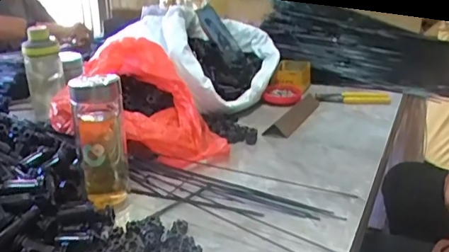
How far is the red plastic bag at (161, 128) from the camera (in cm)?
84.5
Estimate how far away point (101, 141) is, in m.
0.602
